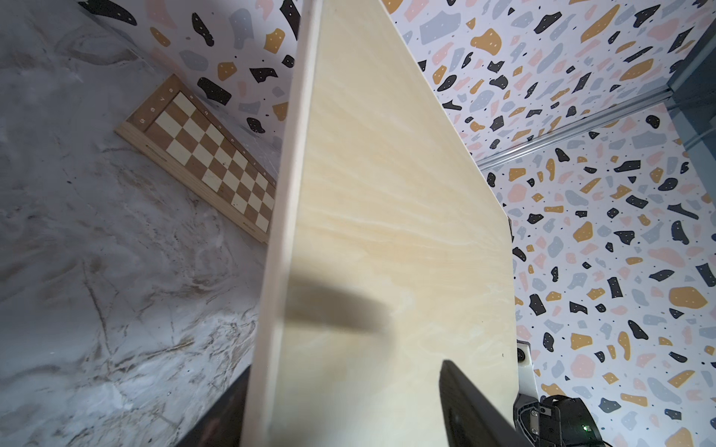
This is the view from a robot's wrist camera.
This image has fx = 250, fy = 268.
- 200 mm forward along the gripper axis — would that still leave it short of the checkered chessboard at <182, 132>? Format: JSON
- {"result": true}
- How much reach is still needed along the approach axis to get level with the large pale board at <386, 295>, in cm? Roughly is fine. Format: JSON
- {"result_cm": 3}
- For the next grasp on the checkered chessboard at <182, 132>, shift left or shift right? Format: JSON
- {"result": "left"}
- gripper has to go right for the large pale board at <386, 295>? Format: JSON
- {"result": true}
